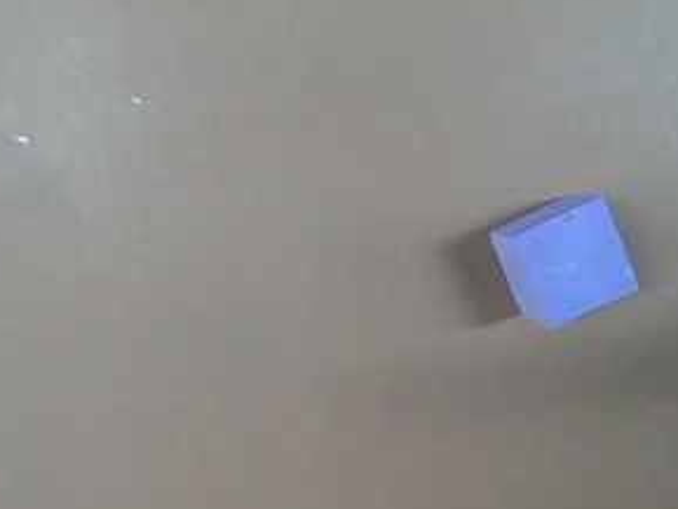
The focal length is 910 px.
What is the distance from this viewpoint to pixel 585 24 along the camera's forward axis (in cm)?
59.5

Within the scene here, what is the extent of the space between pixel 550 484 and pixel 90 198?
1.190 feet

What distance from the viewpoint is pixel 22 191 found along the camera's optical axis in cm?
57.5

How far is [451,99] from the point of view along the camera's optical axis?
59.3cm

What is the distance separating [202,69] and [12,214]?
6.08 inches

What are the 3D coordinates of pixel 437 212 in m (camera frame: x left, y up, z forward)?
(-0.063, 0.027, 0.599)

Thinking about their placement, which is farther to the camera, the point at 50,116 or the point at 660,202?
the point at 660,202

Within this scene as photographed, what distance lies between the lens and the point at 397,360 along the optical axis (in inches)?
23.91

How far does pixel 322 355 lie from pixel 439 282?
0.298 ft

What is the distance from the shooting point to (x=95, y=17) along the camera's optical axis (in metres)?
0.57

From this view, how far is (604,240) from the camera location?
550 millimetres

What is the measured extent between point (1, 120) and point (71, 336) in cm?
14.6

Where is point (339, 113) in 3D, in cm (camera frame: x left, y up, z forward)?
(0.1, 8.9, 58.8)

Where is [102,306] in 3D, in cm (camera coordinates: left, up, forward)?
(15.6, -3.4, 58.7)

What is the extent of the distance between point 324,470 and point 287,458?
1.05 inches

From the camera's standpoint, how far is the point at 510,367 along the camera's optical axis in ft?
2.01

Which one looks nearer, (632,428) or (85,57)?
(85,57)

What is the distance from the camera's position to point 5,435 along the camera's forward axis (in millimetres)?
590

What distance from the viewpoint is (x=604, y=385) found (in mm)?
621

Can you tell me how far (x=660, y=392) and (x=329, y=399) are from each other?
0.731 ft
